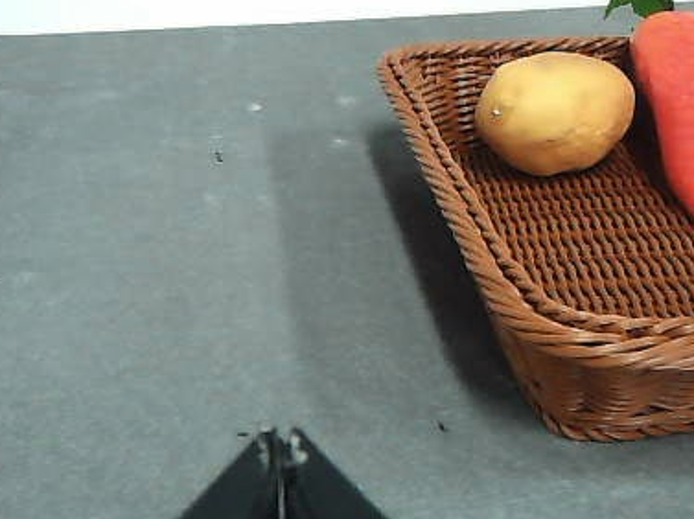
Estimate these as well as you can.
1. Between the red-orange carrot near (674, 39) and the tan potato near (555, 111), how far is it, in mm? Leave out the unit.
93
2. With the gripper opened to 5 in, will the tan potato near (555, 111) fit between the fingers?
Yes.
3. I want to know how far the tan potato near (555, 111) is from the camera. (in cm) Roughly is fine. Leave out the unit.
41
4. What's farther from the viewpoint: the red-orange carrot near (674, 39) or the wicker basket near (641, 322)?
red-orange carrot
